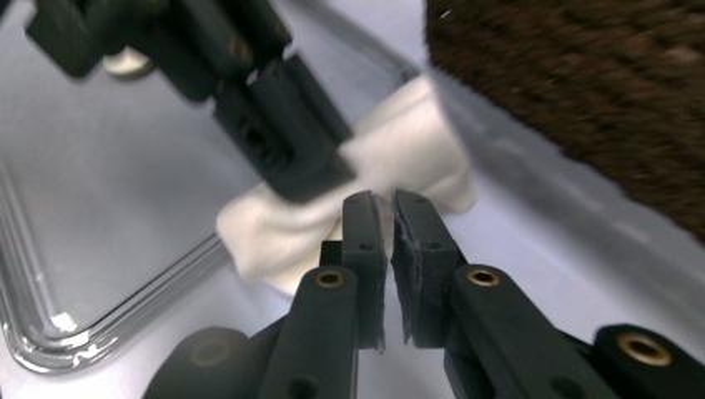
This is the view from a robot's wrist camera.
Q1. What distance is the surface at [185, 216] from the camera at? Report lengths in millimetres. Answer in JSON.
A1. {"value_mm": 155}

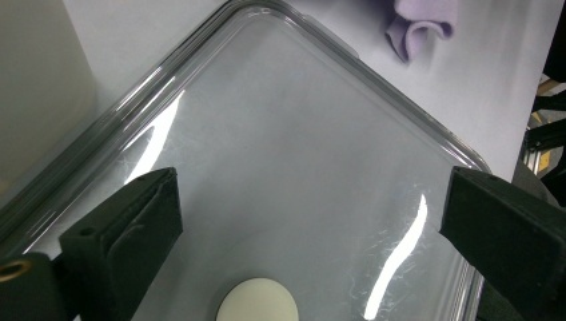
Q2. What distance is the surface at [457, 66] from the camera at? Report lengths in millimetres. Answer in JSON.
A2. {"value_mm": 211}

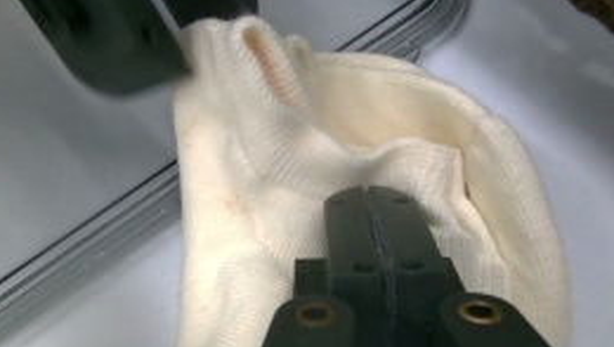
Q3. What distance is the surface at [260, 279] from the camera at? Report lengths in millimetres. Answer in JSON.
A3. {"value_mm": 89}

